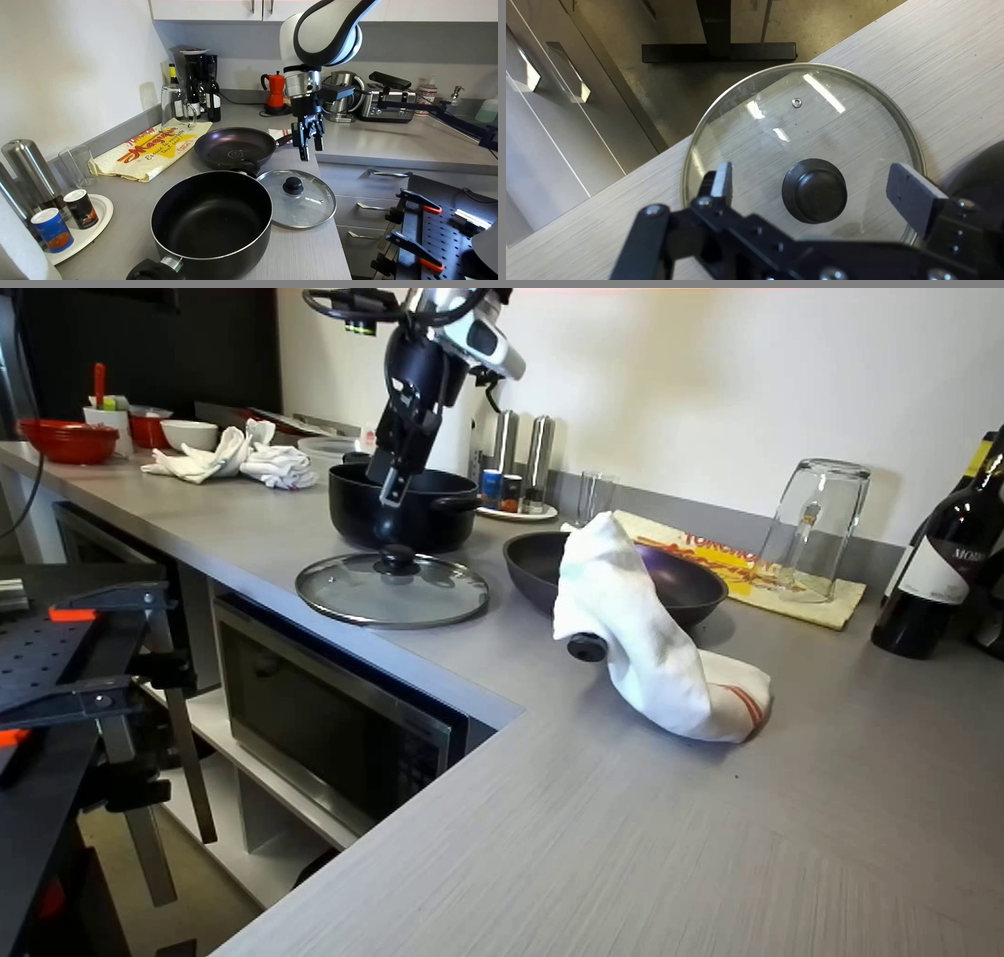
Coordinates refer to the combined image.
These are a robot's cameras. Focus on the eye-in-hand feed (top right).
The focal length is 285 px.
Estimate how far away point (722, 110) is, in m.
0.294
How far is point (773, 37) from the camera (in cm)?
120.5
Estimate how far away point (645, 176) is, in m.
0.291
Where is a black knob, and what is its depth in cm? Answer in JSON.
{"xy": [821, 195], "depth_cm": 23.3}
